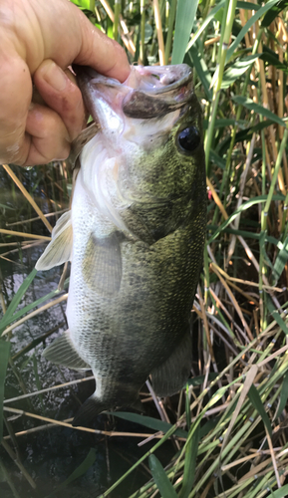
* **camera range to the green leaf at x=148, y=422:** 425mm
